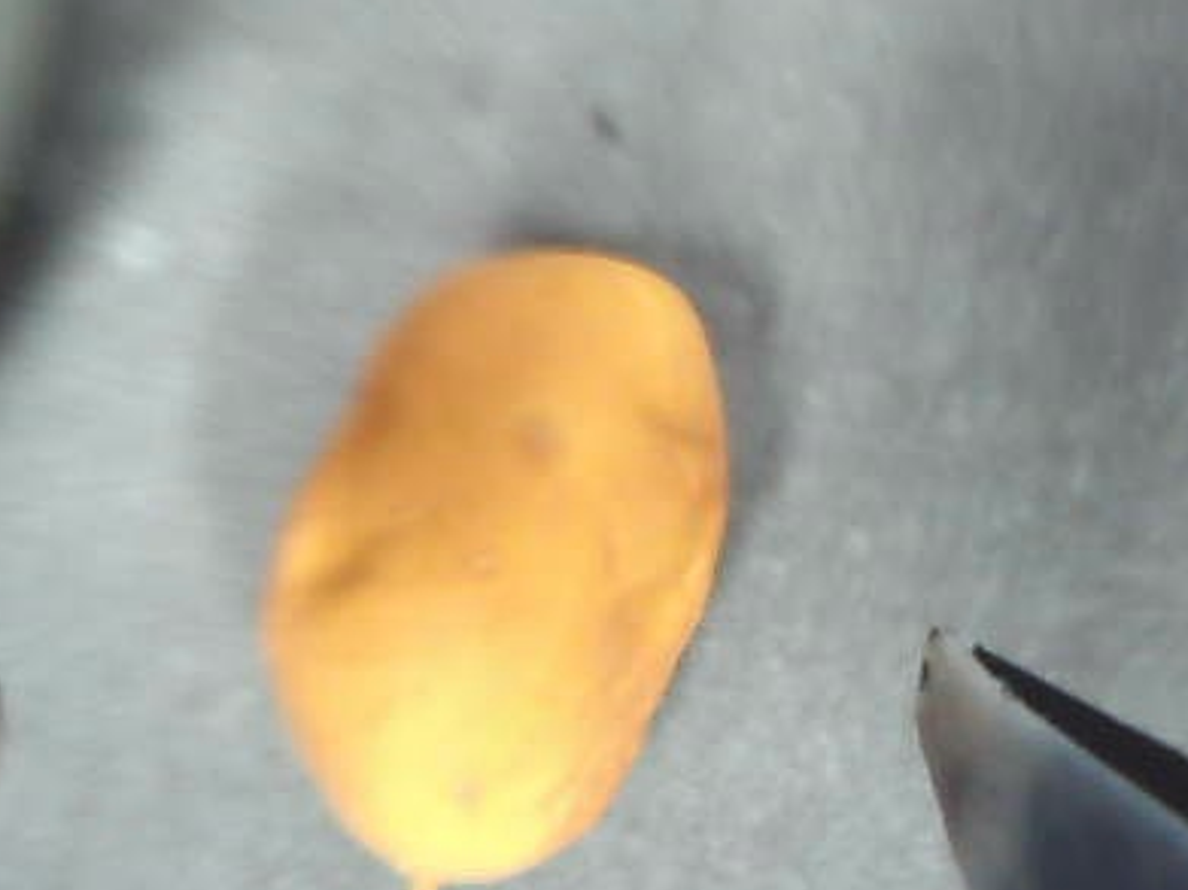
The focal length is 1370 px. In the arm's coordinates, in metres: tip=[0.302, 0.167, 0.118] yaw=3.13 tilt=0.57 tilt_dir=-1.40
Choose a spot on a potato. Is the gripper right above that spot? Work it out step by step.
Potato: pixel (502, 554)
Going straight down, the gripper lands at: (500, 663)
Gap right in the picture ≈ 0.001 m
Gap up in the picture ≈ 0.015 m
Picture right, in the arm's axes = (cos(yaw), sin(yaw)) = (cos(3.13), sin(3.13)) = (-1.000, 0.012)
Picture up, in the arm's axes = (-sin(yaw), cos(yaw)) = (-0.012, -1.000)
Move = gap right × picture right + gap up × picture up = 0.001 × (-1.000, 0.012) + 0.015 × (-0.012, -1.000) = (-0.001, -0.015) m
Target = tip + move = (0.302, 0.167) + (-0.001, -0.015) = (0.301, 0.152) m
Length of the move = √((-0.001)² + (-0.015)²) = 0.015 m
Lined up (within 0.02 m)? 0.015 < 0.02, so yes
